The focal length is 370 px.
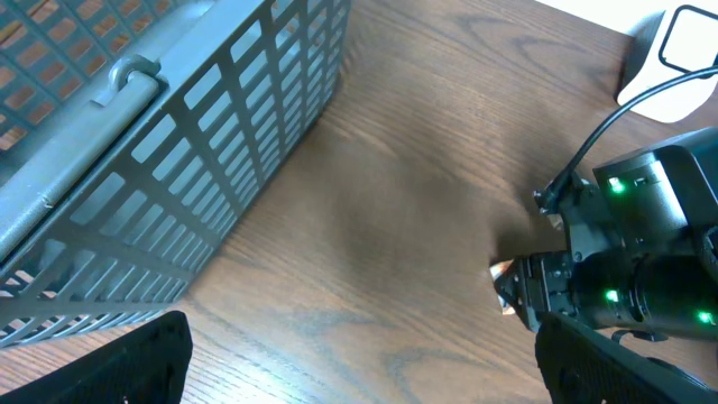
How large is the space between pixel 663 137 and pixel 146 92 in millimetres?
600

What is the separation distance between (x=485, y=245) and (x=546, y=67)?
11.13 inches

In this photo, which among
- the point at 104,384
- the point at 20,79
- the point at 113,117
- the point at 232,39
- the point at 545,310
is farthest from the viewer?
the point at 20,79

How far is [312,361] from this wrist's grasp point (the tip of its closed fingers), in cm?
29.6

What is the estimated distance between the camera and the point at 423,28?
1.690ft

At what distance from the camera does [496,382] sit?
367 mm

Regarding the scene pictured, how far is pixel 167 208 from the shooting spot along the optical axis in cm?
22.1

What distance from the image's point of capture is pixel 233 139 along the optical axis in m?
0.247

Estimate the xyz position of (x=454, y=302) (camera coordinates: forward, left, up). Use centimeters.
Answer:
(39.1, -10.0, -10.7)

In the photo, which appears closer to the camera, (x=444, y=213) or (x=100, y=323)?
(x=100, y=323)

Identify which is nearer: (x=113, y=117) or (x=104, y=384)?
(x=104, y=384)

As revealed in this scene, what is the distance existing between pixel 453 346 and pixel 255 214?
0.254 meters

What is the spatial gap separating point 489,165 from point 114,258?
39.4 cm

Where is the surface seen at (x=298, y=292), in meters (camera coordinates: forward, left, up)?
(0.381, 0.065, -0.094)

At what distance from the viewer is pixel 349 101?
46.4 centimetres

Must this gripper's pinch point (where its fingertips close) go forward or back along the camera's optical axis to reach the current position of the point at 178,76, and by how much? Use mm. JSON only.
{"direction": "forward", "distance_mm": 48}

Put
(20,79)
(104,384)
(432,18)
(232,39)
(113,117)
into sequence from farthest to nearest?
1. (432,18)
2. (20,79)
3. (232,39)
4. (113,117)
5. (104,384)

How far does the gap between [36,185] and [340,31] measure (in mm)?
270

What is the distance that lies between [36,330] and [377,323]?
0.896 feet

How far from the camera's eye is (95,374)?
6.4cm

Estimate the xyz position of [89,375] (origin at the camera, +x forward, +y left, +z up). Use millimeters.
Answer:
(63, 47, -30)

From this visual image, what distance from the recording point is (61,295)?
17.5 centimetres

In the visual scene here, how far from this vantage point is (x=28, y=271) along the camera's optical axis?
14.7 cm

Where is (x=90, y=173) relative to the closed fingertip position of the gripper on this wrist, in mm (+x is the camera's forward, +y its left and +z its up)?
(28, 92, 44)

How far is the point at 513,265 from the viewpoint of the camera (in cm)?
33.9

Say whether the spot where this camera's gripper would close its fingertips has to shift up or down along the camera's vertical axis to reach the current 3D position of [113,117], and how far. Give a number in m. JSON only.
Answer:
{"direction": "up", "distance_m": 0.063}
